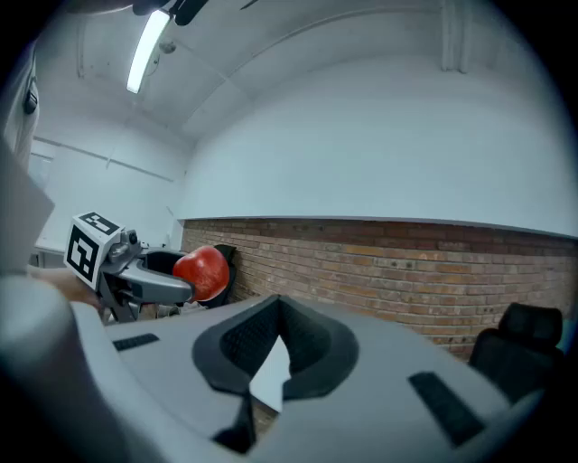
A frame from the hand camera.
**Question:** Of the two, the apple seen at x=200, y=271 and point x=179, y=209, which one is farther back?
**Answer:** point x=179, y=209

**Question:** For this image, determine the depth of point x=237, y=182. Give it in inches.
**Answer:** 44.9

**Question:** If I'm looking through this camera, how far away is point x=163, y=205, in inches?
**Answer:** 70.6

**Question:** distance point x=393, y=190 and the apple seen at x=200, y=271
Give it in inches.
**Answer:** 30.8

**Question:** How much distance lies between point x=163, y=205 and point x=409, y=217, point to point, in inches?
**Answer:** 115.9

**Question:** Estimate how far from the lens point x=389, y=165 is. Give it in inches.
**Answer:** 22.4

